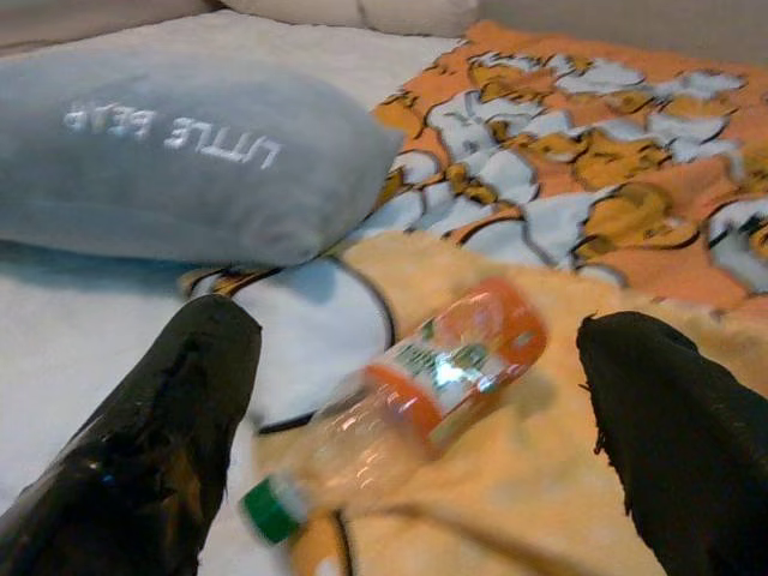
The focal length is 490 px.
How far back from the lens is the cap? Answer in cm.
About 23.1cm.
How far back from the lens is the plastic bottle? Answer in cm.
About 23.8cm.
What would a ruler say the plastic bottle is, lengthwise? Answer in cm.
About 17.4cm.
real length of the cap? Answer in cm.
About 2.9cm.
Any idea how far the plastic bottle at pixel (403, 417) is from the cap at pixel (273, 521)? Answer in cm.
About 7.9cm.
Would you mind estimating how wide the cap is? Answer in cm.
About 1.6cm.
